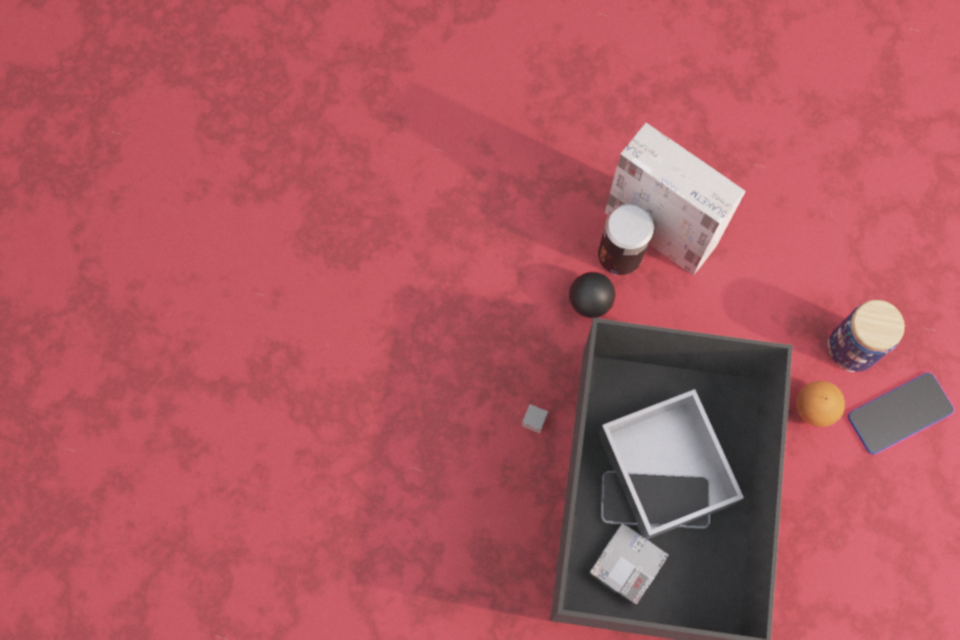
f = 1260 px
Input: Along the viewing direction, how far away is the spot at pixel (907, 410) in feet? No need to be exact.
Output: 6 ft
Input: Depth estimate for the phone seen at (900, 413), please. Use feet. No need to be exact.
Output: 6 ft
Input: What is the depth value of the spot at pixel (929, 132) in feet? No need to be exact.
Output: 6 ft
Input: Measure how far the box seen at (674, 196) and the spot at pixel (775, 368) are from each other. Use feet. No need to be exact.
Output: 1 ft
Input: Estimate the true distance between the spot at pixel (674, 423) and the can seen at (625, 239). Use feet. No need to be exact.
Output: 1 ft
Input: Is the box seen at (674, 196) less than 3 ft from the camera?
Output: no
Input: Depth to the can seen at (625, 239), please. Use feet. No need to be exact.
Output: 6 ft
